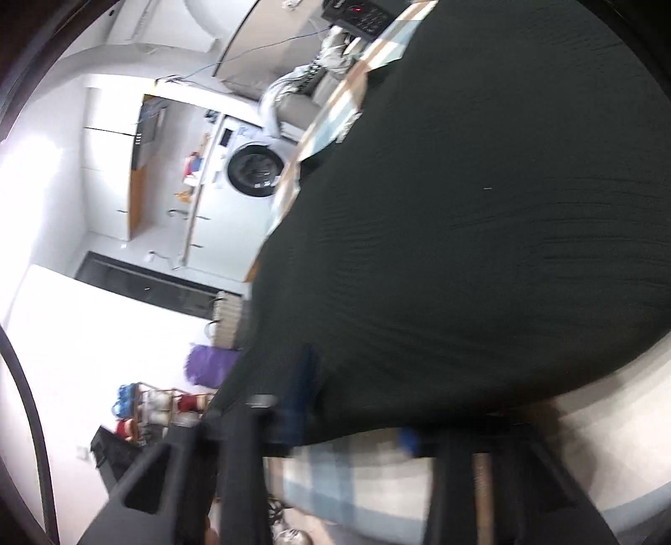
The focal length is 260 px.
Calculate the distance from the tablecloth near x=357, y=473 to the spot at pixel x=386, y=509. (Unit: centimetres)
roughly 3.5 cm

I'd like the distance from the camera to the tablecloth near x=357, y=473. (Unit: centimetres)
roughly 14.1 cm

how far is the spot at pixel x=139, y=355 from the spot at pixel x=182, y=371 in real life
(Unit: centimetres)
roughly 37.0 cm

